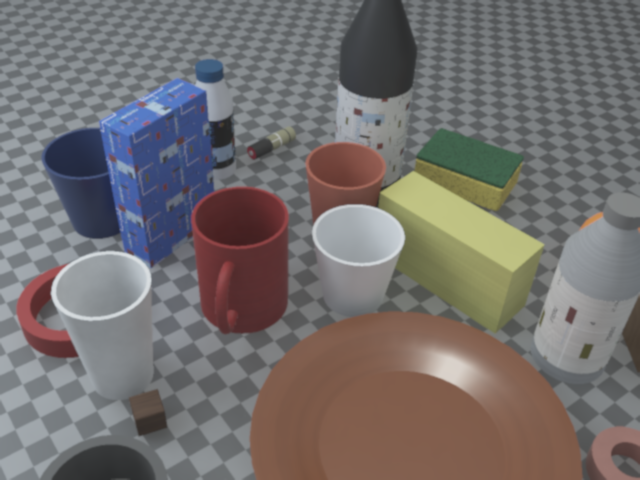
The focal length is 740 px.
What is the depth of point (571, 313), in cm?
61.1
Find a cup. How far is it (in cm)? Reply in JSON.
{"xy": [83, 193], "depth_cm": 72.6}
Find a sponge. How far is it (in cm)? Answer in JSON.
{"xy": [469, 168], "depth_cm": 83.2}
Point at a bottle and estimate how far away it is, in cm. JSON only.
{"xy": [591, 295], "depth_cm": 58.9}
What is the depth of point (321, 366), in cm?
64.8
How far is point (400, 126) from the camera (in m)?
0.757
